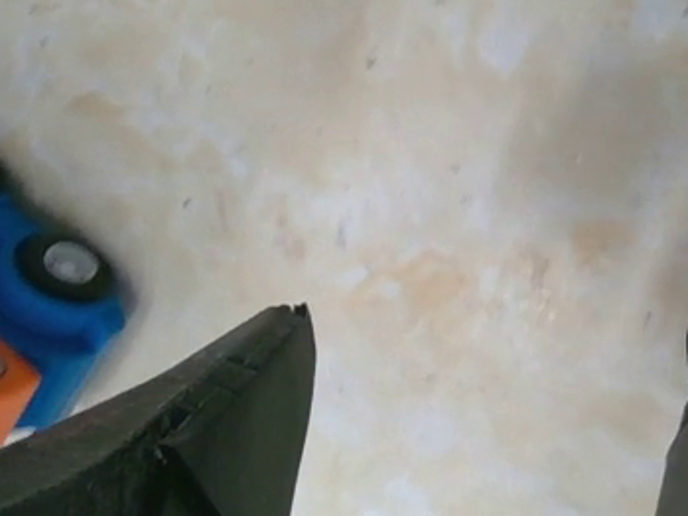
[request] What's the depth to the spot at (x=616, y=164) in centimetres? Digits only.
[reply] 20.3
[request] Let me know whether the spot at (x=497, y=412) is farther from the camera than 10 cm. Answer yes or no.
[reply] Yes.
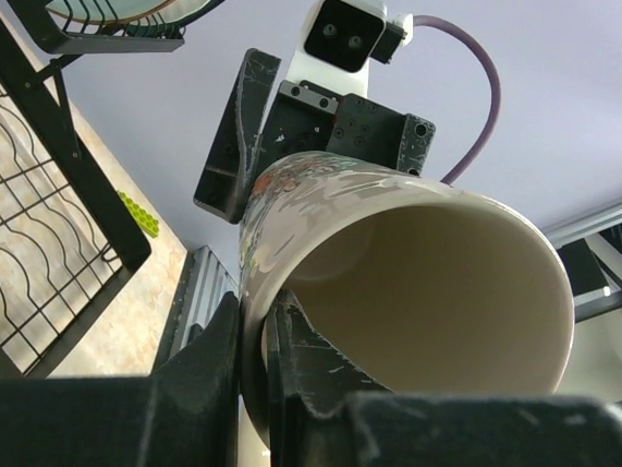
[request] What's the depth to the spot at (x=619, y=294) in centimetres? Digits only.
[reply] 437.1
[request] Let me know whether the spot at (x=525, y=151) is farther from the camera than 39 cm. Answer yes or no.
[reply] Yes.
